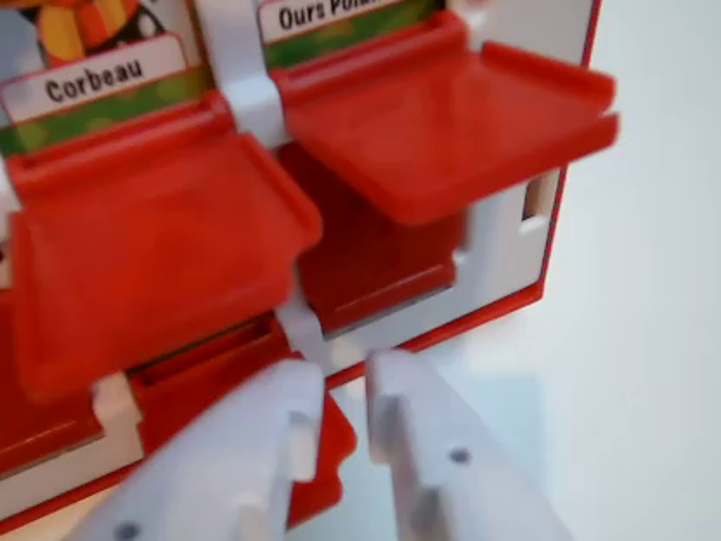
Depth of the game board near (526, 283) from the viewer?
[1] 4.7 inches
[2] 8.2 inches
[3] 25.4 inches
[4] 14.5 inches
[1]
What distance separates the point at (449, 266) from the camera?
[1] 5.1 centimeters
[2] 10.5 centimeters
[2]
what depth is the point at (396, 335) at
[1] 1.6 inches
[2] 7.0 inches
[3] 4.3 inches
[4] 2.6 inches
[3]
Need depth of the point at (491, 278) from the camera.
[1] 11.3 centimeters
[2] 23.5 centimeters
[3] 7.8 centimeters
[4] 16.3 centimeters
[1]
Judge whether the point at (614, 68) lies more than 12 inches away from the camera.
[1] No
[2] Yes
[1]
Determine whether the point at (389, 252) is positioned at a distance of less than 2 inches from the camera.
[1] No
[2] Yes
[1]
